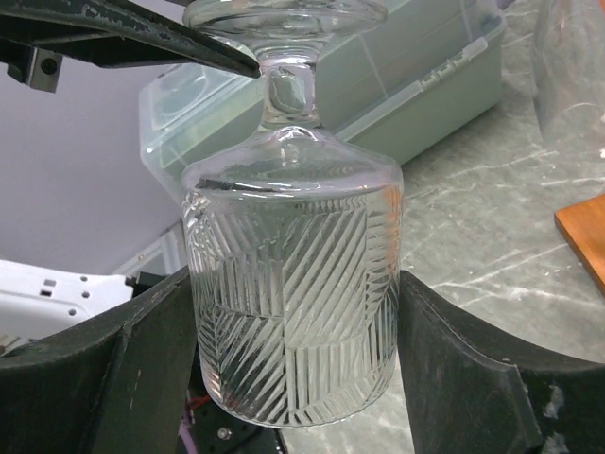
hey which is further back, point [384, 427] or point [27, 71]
point [384, 427]

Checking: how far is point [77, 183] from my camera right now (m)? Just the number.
0.61

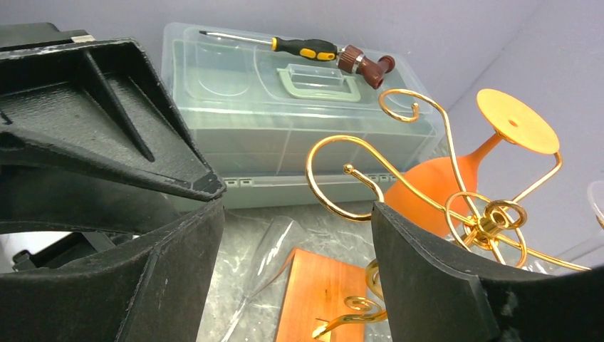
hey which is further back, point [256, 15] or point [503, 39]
point [503, 39]

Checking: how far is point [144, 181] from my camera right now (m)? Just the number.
0.13

